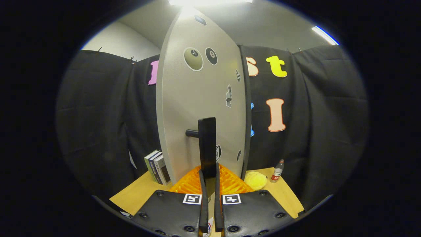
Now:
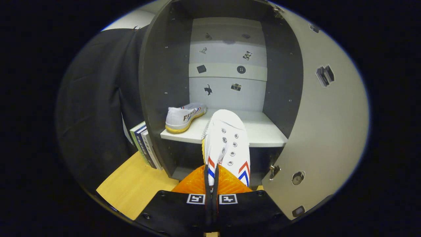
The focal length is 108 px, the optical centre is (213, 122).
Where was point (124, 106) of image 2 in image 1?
[129, 137]
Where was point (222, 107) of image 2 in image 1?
hidden
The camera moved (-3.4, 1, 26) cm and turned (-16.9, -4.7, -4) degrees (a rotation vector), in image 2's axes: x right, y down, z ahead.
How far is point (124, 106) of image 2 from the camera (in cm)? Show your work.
Match in image 1: (129, 137)
Lens distortion: too large to triangulate
Depth by eye ≈ 68.8 cm
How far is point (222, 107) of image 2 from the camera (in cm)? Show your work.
Match in image 1: hidden, so can't triangulate
Depth by eye ≈ 49.1 cm
